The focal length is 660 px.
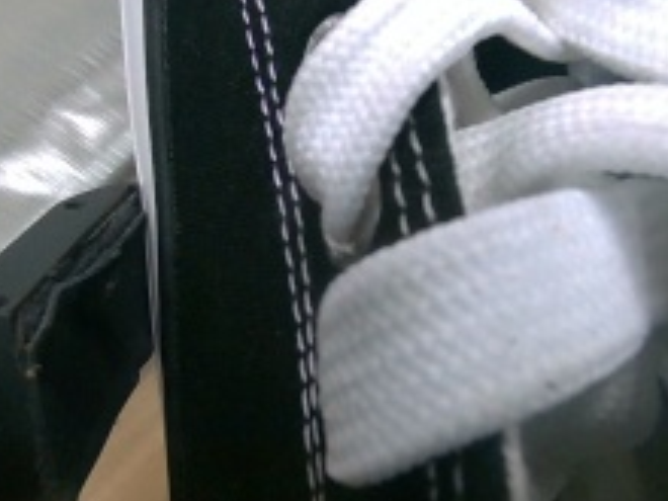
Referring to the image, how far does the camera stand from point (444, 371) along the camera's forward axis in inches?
2.28

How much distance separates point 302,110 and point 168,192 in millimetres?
29

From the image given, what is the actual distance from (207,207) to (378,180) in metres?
0.027

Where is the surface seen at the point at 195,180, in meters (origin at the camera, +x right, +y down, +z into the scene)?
(-0.017, -0.009, 0.083)

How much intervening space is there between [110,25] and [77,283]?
0.327 metres

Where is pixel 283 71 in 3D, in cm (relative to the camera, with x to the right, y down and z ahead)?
(-0.6, -2.0, 7.5)

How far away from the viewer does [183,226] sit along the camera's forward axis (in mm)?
86

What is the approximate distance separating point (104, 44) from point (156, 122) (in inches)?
12.16

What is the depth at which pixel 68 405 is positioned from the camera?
3.04 inches

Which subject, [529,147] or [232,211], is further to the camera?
[232,211]

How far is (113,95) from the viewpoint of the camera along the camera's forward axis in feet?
1.166

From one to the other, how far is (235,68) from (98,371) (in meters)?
0.041

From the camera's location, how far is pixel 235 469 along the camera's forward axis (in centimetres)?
8.4

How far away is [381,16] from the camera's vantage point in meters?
0.065

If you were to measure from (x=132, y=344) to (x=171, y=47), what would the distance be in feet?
0.132

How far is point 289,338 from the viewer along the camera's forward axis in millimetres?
76

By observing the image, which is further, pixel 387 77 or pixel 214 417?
pixel 214 417

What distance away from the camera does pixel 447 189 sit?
6.2 centimetres

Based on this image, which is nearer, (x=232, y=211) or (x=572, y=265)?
(x=572, y=265)

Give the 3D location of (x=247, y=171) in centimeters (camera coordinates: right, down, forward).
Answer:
(-1.0, -0.9, 7.8)

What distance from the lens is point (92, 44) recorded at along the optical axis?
0.361 metres
